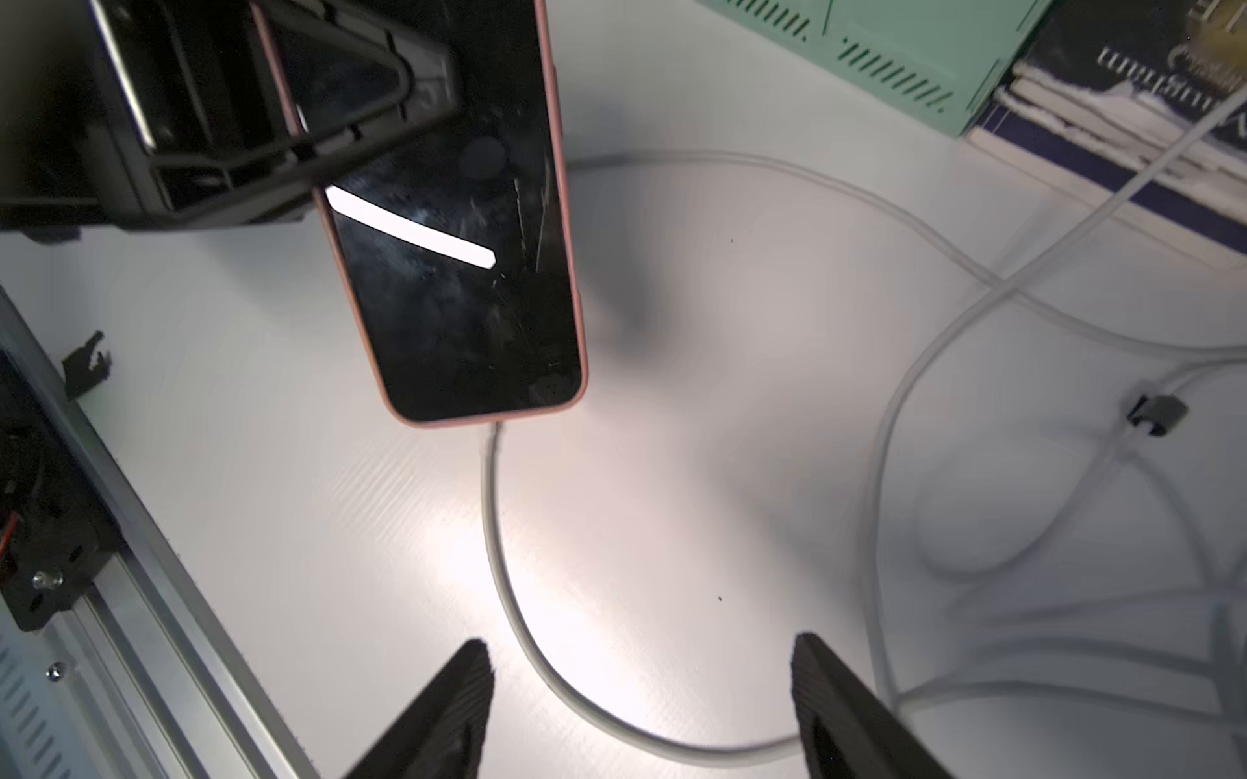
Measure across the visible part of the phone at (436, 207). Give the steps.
True size: about 6.8 cm
Edge pixels: (324, 220), (566, 194)
Size in the image = sqrt((566 - 324)^2 + (220 - 194)^2) = 243 px
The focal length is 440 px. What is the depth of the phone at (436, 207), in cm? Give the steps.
Distance = focal length * true size / size in the image = 440 * 6.8 / 243 = 12.3 cm
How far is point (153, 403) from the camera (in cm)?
29.2
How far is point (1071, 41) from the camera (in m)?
0.192
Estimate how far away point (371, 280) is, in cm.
12.9
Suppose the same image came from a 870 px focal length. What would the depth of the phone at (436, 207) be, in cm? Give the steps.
Distance = focal length * true size / size in the image = 870 * 6.8 / 243 = 24.3 cm
